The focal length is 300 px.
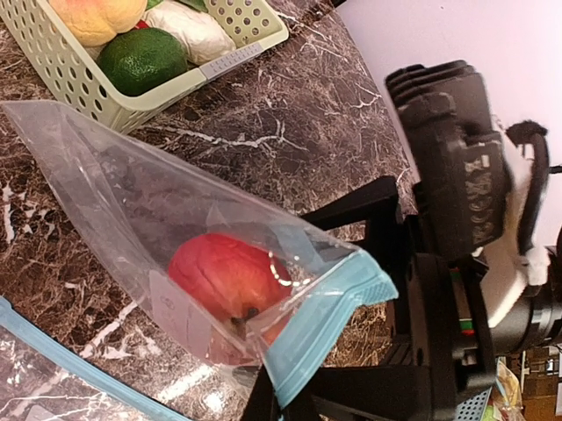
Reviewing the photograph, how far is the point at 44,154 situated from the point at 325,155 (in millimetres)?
326

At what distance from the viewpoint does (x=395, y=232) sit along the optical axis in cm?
15.7

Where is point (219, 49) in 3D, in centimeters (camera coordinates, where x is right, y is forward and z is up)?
(-5.1, 25.4, 15.4)

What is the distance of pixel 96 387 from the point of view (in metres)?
0.154

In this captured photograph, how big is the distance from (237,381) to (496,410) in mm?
720

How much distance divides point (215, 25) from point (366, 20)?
591 mm

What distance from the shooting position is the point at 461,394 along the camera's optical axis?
0.256ft

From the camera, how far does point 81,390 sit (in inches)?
5.80

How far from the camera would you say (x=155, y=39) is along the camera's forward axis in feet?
0.588

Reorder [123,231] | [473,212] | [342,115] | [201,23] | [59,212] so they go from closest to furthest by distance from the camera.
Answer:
[473,212]
[59,212]
[123,231]
[201,23]
[342,115]

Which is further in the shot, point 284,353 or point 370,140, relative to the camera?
point 370,140

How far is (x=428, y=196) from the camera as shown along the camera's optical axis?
6.9cm

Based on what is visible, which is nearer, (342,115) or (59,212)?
(59,212)

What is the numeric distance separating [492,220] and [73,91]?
0.744ft

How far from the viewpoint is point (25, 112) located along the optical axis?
0.535 ft

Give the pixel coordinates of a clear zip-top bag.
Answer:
(132, 193)

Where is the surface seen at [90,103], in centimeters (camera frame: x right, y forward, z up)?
(-11.5, 15.7, 6.8)

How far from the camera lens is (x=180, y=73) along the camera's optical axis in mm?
200
